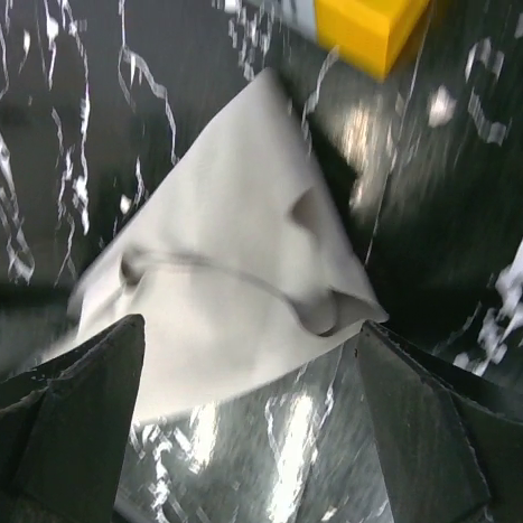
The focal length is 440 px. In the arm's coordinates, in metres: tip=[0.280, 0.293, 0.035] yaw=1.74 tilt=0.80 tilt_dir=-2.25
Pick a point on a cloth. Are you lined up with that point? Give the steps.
Cloth: pixel (236, 263)
Spot straight below the gripper: (274, 313)
Error right in the picture ≈ -0.015 m
Error up in the picture ≈ 0.017 m
Picture right, in the arm's axes = (cos(yaw), sin(yaw)) = (cos(1.74), sin(1.74)) = (-0.168, 0.986)
Picture up, in the arm's axes = (-sin(yaw), cos(yaw)) = (-0.986, -0.168)
Move = error right · picture right + error up · picture up = -0.015 · (-0.168, 0.986) + 0.017 · (-0.986, -0.168) = (-0.014, -0.018) m
Goal = tip + move = (0.280, 0.293) + (-0.014, -0.018) = (0.266, 0.275) m
Distance to move = √((-0.014)² + (-0.018)²) = 0.023 m
Lined up (within 0.02 m)? 0.023 ≥ 0.02, so no
